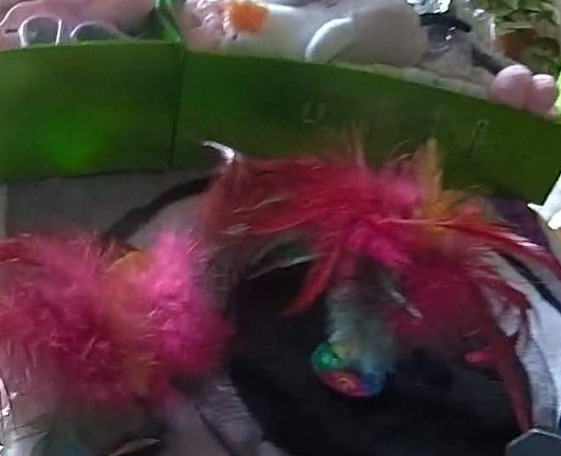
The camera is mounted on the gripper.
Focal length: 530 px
Q: the depth at the point at 311,138 (centimeters)? Just the number.
A: 29.2
Q: For this photo, is the point at 379,187 or the point at 35,112 closer to the camera?
A: point at 379,187
Q: What's the camera depth reading for the point at 366,50 (centimeters)? Just the number.
A: 29.4
